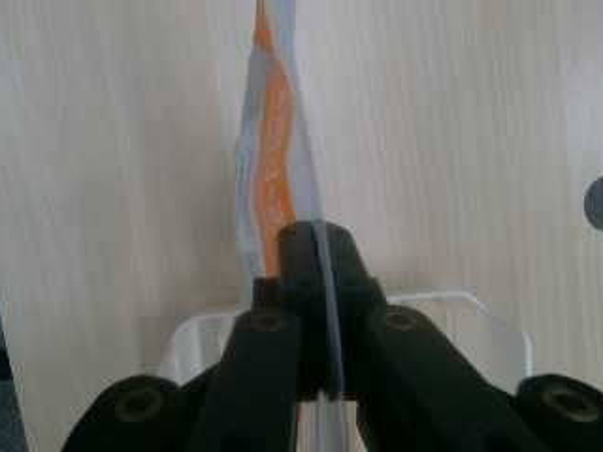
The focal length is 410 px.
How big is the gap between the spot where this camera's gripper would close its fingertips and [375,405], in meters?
0.051

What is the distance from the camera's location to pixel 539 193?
36.5 centimetres

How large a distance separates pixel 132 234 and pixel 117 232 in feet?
0.037

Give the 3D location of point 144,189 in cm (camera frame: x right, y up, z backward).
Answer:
(-12.1, 2.8, -30.7)

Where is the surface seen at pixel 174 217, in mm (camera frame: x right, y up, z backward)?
(-99, 7, -313)

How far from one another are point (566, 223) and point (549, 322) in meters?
0.090

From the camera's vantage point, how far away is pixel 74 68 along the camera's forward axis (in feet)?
0.956

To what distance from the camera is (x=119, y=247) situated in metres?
0.307

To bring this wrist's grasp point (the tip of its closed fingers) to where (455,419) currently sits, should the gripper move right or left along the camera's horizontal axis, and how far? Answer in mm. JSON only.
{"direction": "right", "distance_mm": 18}

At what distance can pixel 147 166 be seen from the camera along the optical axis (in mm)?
306

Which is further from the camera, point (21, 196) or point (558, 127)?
point (558, 127)

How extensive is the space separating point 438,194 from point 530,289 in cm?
12.1

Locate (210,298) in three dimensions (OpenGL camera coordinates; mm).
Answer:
(-73, -58, -323)

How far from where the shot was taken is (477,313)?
302mm

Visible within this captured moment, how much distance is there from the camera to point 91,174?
29.9 cm

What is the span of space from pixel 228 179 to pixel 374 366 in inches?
10.46

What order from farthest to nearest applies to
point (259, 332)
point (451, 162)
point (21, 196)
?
1. point (451, 162)
2. point (21, 196)
3. point (259, 332)

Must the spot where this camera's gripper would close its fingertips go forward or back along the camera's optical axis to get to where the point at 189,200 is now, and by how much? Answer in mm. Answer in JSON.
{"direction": "forward", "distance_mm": 201}

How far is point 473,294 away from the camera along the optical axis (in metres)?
0.362

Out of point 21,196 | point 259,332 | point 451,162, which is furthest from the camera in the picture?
point 451,162

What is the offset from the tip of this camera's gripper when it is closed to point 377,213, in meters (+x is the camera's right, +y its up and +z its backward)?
(0.061, 0.016, -0.228)

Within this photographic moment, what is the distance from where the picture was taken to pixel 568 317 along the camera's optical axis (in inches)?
14.99

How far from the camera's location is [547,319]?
14.86 inches

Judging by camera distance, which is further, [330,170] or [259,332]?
[330,170]

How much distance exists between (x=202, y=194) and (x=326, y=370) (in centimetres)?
25.4

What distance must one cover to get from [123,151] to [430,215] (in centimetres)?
25.1
